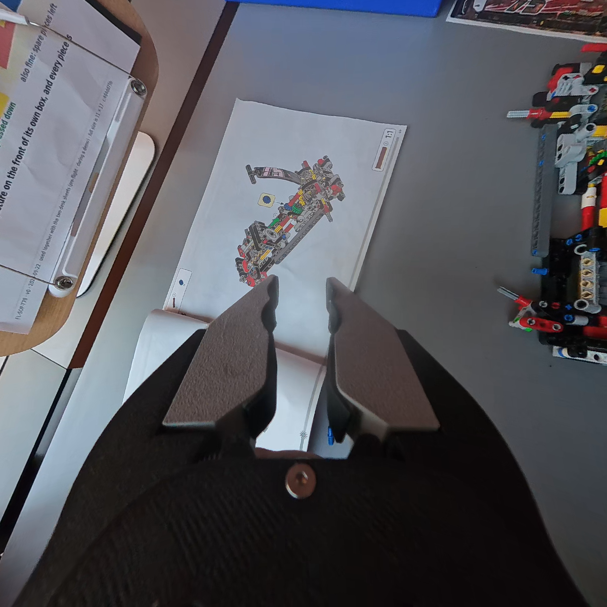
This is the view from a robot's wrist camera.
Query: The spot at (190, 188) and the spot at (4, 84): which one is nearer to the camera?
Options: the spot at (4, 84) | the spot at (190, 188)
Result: the spot at (4, 84)
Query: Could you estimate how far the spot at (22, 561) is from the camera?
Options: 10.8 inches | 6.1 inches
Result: 10.8 inches
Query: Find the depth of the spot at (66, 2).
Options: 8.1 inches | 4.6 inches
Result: 8.1 inches
